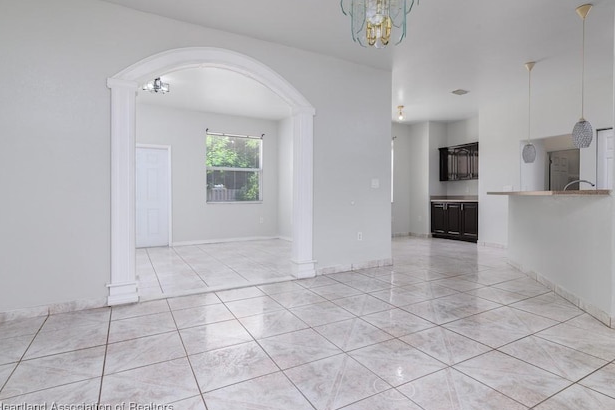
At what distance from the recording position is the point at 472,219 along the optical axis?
23.3 ft

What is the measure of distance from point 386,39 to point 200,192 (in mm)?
5670

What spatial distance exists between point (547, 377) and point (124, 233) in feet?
10.9

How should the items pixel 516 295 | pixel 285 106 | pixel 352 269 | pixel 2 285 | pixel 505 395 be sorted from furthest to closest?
pixel 285 106, pixel 352 269, pixel 516 295, pixel 2 285, pixel 505 395

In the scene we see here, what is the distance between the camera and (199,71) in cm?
476

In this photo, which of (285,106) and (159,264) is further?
(285,106)

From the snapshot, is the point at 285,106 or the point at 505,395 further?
the point at 285,106

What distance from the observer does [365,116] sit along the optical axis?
14.8 feet

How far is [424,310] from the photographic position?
2910 mm

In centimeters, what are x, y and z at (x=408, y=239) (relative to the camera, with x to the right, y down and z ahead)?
(236, 81, 775)

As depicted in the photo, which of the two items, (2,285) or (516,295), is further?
(516,295)

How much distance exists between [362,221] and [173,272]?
260 centimetres

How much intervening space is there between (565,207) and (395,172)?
5247 mm

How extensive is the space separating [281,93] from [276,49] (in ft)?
1.61

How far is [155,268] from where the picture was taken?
4674 mm

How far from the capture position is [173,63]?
3306 millimetres

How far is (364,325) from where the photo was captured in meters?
2.58

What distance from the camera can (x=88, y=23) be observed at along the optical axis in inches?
117

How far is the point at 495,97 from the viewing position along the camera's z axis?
6002 millimetres

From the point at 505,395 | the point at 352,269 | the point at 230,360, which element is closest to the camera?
the point at 505,395

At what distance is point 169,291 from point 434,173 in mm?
6666

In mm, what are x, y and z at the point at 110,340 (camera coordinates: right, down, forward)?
(-1371, 944, 2336)

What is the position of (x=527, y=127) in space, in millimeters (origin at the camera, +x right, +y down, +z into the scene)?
(3926, -1382, 5910)
